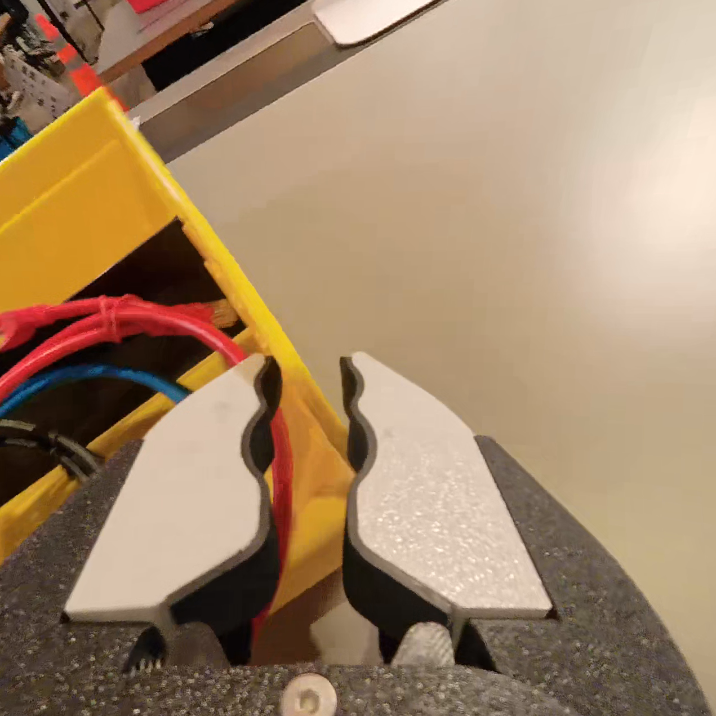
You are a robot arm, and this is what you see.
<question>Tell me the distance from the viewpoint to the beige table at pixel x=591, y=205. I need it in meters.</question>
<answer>0.241m</answer>
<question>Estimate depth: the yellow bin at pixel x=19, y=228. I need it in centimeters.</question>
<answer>26.7cm</answer>
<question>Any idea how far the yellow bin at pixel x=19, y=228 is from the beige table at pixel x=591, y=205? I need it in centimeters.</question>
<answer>32.2cm</answer>
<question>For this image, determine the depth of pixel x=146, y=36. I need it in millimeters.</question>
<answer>1427mm</answer>
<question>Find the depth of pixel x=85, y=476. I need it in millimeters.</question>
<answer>177mm</answer>
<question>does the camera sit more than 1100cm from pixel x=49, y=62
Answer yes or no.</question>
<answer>no</answer>
